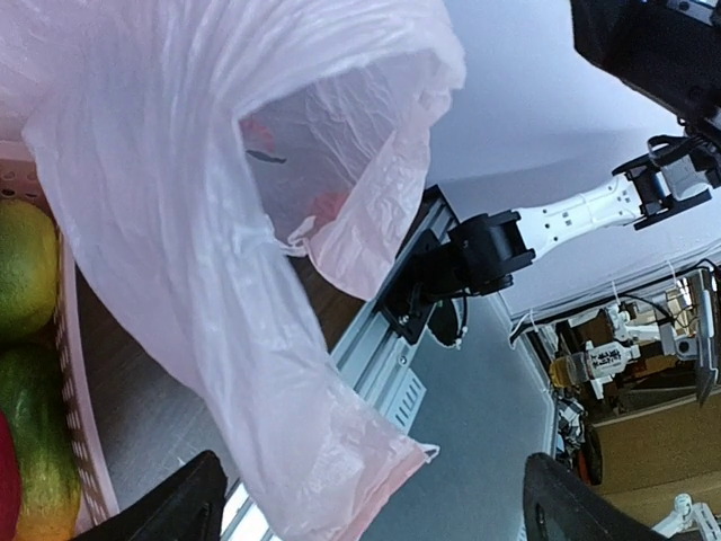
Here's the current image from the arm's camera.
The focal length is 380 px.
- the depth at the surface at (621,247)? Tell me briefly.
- Looks like 0.554 m.
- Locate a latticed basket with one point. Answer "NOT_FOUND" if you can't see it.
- (73,372)
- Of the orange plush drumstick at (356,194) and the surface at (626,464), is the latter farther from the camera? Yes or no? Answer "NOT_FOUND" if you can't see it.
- NOT_FOUND
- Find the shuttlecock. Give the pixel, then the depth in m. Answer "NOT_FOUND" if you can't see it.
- NOT_FOUND
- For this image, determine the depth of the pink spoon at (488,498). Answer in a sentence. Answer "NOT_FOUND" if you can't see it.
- NOT_FOUND
